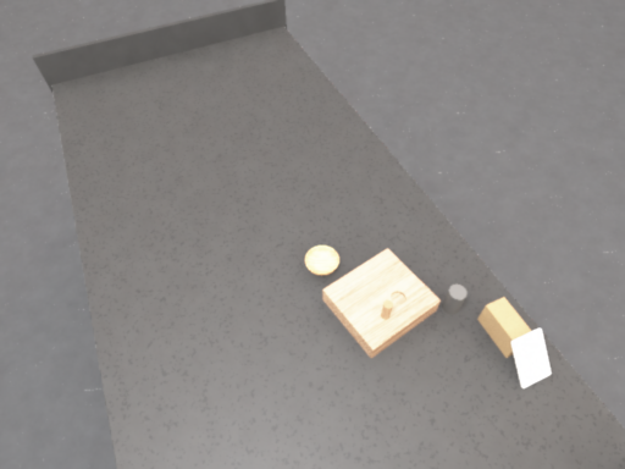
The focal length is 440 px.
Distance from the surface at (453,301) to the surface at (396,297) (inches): 4.9 inches
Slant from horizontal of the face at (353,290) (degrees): 0°
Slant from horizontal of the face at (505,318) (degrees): 1°
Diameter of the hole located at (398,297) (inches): 1.4 inches
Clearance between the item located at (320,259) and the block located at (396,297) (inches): 1.6 inches
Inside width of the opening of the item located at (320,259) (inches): 3.1 inches
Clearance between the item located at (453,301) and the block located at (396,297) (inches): 0.6 inches
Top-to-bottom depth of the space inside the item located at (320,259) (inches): 0.9 inches
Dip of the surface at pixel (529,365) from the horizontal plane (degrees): 46°
